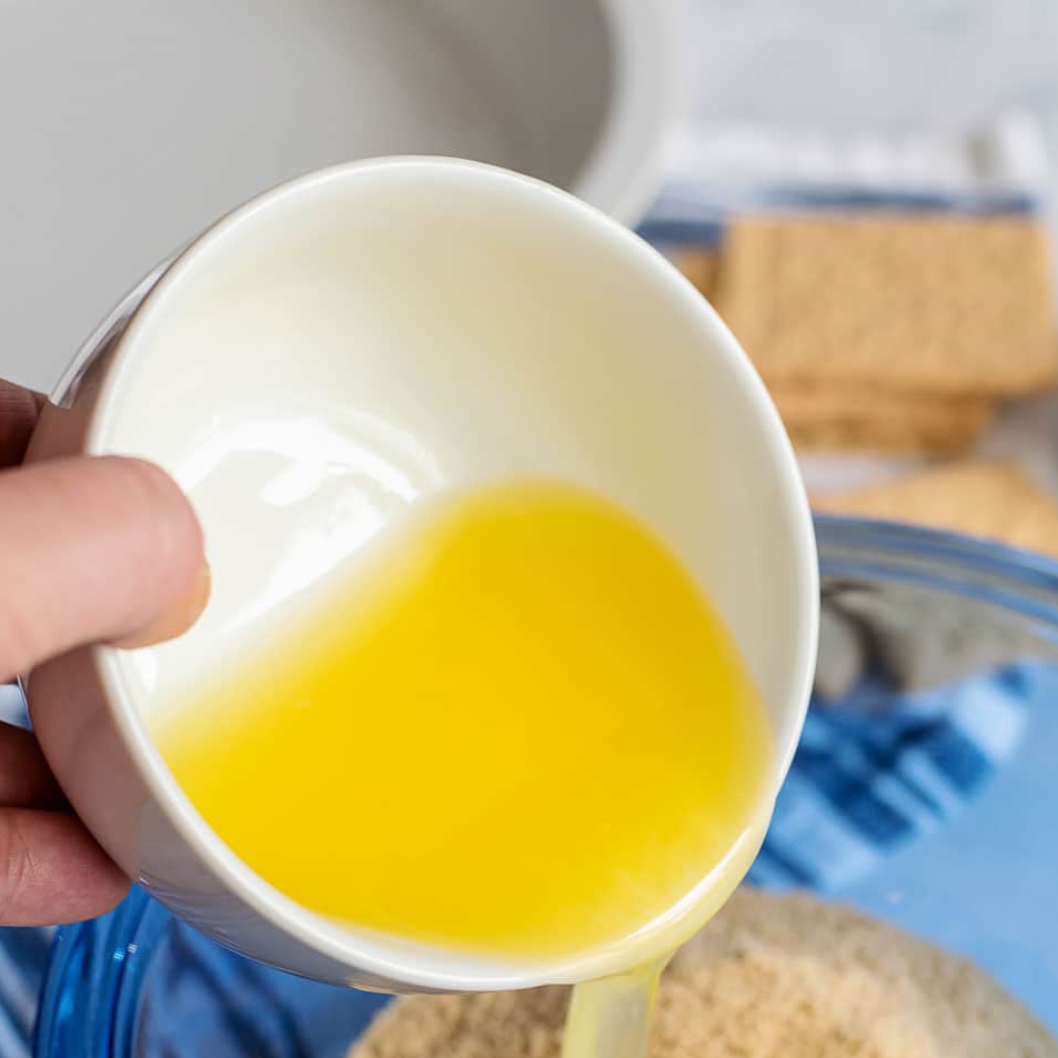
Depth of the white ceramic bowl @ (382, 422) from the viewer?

approximately 15.6 inches

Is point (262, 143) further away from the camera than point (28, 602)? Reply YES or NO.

YES

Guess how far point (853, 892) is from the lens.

approximately 20.6 inches

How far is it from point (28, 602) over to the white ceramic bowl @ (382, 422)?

approximately 3.5 inches

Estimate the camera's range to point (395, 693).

approximately 15.3 inches

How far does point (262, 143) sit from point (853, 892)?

approximately 8.7 inches

